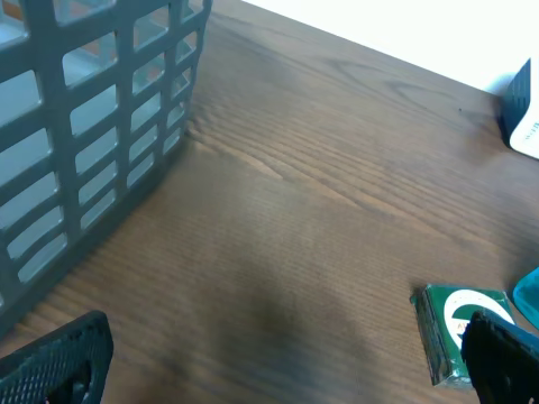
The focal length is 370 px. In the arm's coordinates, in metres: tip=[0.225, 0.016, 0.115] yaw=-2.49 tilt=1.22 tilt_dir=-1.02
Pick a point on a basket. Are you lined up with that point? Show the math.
Basket: pixel (60, 76)
Where the gripper would land if lowered vertically: below the image
Gap right in the image ≈ -0.080 m
Gap up in the image ≈ 0.070 m
Image right, in the arm's axes = (cos(yaw), sin(yaw)) = (cos(-2.49), sin(-2.49)) = (-0.795, -0.606)
Image up, in the arm's axes = (-sin(yaw), cos(yaw)) = (0.606, -0.795)
Move = gap right × image right + gap up × image up = -0.080 × (-0.795, -0.606) + 0.070 × (0.606, -0.795) = (0.106, -0.007) m
Target = tip + move = (0.225, 0.016) + (0.106, -0.007) = (0.331, 0.009) m
Length of the move = √(0.106² + (-0.007)²) = 0.106 m
Lined up (within 0.02 m)? 0.106 ≥ 0.02, so no
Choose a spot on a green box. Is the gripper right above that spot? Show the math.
Green box: pixel (446, 303)
Where the gripper would land if lowered vertically: below the image
Gap right in the image ≈ 0.141 m
Gap up in the image ≈ 0.078 m
Image right, in the arm's axes = (cos(yaw), sin(yaw)) = (cos(-2.49), sin(-2.49)) = (-0.795, -0.606)
Image up, in the arm's axes = (-sin(yaw), cos(yaw)) = (0.606, -0.795)
Move = gap right × image right + gap up × image up = 0.141 × (-0.795, -0.606) + 0.078 × (0.606, -0.795) = (-0.065, -0.147) m
Target = tip + move = (0.225, 0.016) + (-0.065, -0.147) = (0.160, -0.131) m
Length of the move = √((-0.065)² + (-0.147)²) = 0.161 m
Lined up (within 0.02 m)? 0.161 ≥ 0.02, so no
